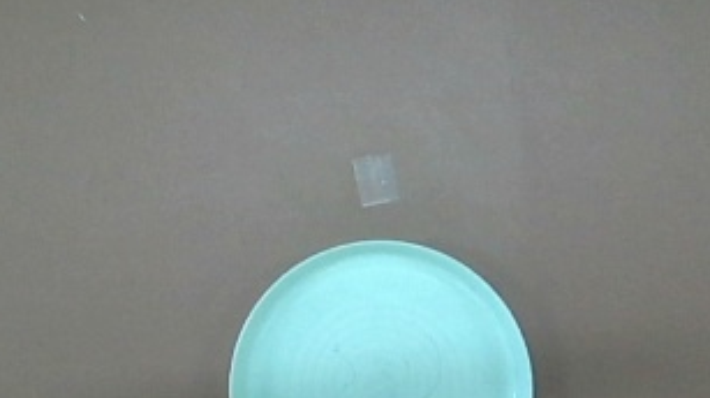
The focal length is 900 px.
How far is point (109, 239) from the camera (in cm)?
55.9
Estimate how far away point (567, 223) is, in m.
0.551
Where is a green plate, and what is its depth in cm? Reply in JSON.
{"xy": [380, 373], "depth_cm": 55.7}
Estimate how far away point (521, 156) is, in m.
0.550
